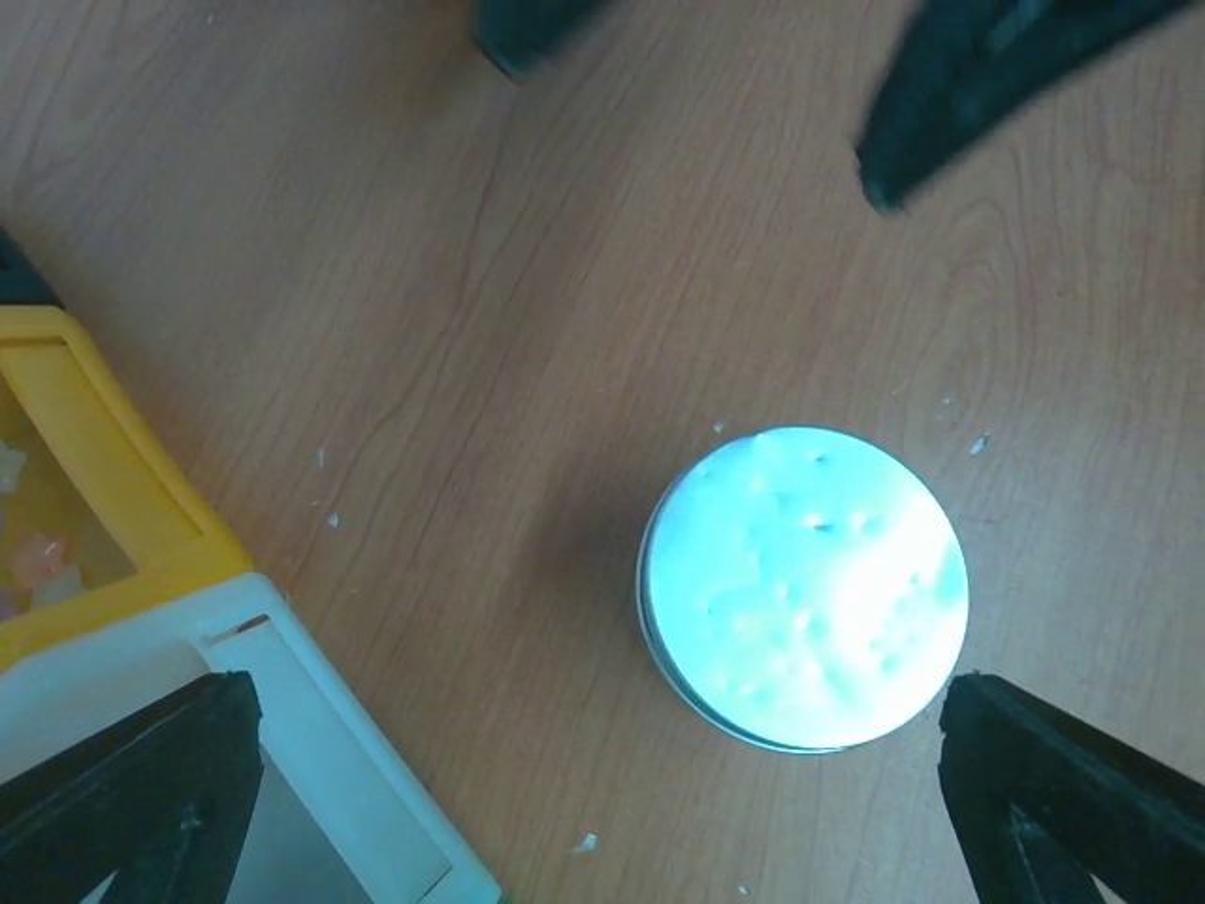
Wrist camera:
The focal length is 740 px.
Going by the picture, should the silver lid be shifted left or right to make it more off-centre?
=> right
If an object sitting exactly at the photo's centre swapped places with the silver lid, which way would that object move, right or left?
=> right
